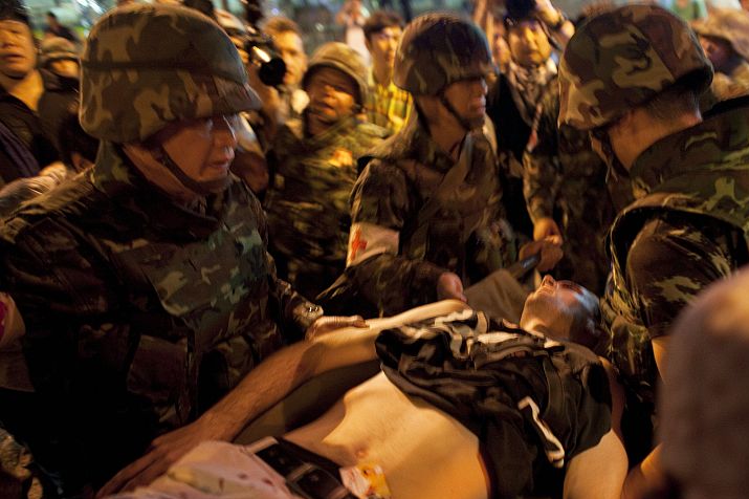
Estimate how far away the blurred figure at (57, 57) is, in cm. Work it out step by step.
Edges: (59, 37), (59, 76)
Real size ≈ 24.8 cm
Size in the image = 76 - 37 = 39 px
Focal length ≈ 640 px
Distance = focal length * real size / size in the image = 640 * 24.8 / 39 = 407.0 cm
